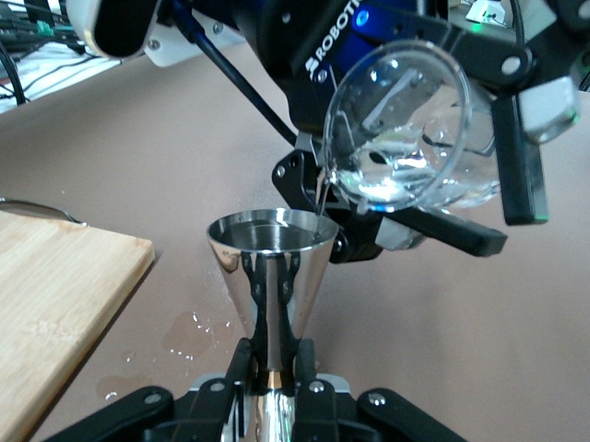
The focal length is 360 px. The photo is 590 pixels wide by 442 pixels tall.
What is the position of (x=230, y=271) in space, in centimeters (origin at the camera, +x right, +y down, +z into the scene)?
(-2.1, 1.5, 11.4)

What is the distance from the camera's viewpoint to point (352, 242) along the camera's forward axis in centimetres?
19.1

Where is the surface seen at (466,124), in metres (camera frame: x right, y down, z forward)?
(0.062, -0.037, 0.130)

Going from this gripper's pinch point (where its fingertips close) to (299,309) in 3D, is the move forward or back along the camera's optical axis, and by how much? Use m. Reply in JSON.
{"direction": "back", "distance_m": 0.043}

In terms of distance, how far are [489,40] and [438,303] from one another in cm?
22.7

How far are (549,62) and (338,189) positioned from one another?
0.09m

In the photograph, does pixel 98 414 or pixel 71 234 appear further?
pixel 71 234

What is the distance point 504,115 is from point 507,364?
0.22m

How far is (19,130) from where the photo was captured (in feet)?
1.41

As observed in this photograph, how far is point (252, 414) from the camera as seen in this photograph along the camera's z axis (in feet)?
0.46

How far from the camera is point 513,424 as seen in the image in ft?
0.77

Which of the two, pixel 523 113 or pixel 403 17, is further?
pixel 403 17

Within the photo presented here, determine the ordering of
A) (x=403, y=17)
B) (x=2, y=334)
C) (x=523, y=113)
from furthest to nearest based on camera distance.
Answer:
1. (x=2, y=334)
2. (x=403, y=17)
3. (x=523, y=113)

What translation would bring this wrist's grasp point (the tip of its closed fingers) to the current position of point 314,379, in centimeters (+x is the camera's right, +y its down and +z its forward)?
(1.6, -1.0, -4.3)

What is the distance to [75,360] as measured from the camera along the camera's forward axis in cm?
21.4

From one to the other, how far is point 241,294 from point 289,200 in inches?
4.25

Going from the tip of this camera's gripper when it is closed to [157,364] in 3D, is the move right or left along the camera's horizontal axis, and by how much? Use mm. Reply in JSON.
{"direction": "left", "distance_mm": 81}

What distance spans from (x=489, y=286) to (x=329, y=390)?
27.6 cm

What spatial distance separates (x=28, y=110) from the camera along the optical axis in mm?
471

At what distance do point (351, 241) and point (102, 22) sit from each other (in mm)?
152

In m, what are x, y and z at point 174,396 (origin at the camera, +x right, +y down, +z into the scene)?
(-0.075, 0.105, 0.217)

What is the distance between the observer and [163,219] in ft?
1.11

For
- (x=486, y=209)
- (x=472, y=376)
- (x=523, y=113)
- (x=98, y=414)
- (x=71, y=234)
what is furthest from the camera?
(x=486, y=209)

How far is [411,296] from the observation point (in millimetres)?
310

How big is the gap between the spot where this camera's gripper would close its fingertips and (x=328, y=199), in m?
0.09

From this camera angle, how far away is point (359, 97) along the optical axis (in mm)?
158
